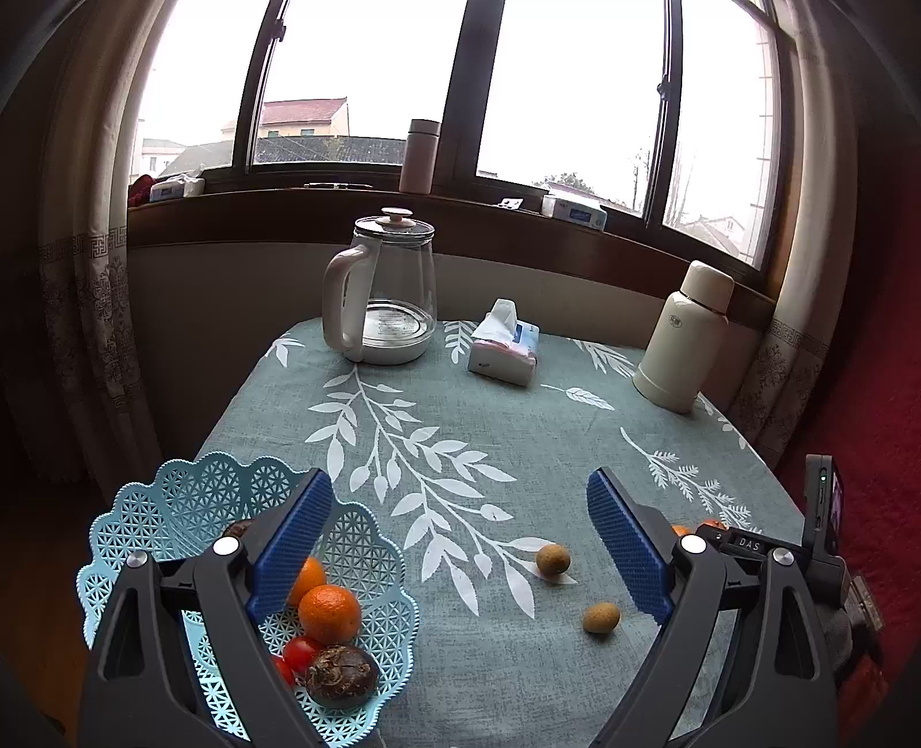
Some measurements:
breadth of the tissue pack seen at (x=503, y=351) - 9.3 centimetres
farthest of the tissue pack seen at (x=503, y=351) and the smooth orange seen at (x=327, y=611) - the tissue pack
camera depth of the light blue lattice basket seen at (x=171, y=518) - 18.0 centimetres
